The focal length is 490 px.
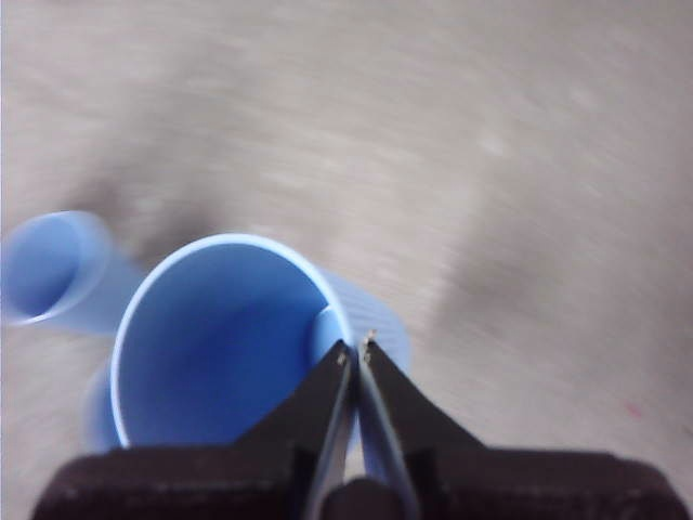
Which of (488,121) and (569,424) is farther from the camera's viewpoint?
(488,121)

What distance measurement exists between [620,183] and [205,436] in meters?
0.370

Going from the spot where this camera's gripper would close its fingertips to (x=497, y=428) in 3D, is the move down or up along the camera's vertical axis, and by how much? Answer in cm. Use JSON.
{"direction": "down", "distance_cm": 9.5}

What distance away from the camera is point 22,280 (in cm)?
36.3

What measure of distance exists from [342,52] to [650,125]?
0.966 ft

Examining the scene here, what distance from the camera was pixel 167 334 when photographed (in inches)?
6.80

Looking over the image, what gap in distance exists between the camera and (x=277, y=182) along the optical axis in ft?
1.518

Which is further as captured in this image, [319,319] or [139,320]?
[319,319]

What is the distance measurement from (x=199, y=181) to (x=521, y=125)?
1.005 ft

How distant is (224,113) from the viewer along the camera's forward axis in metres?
0.507

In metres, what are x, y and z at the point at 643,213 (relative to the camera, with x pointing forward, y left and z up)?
(0.384, -0.226, 0.035)

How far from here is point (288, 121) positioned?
1.596ft

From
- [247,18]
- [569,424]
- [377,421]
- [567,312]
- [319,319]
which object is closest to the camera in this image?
[377,421]

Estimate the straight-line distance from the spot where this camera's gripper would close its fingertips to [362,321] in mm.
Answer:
15

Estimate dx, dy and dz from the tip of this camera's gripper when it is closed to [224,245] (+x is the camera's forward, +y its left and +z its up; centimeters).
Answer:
(2.7, 4.3, 3.0)

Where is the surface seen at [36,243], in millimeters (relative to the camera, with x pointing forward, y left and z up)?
(372, 242, 12)

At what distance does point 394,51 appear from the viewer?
0.493m

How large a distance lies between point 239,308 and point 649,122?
0.385 meters

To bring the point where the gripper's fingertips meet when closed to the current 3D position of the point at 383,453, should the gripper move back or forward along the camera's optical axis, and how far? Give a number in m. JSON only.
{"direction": "back", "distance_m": 0.045}

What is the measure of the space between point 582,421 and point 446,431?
302 millimetres

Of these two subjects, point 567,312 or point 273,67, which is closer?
point 567,312

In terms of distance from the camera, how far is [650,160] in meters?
0.398

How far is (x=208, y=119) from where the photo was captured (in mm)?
508

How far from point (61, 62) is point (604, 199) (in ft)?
2.033

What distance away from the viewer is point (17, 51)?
61.7 cm

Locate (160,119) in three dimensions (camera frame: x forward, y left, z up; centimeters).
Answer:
(52.2, 20.7, 14.8)

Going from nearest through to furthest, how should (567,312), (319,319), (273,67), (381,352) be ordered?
1. (381,352)
2. (319,319)
3. (567,312)
4. (273,67)
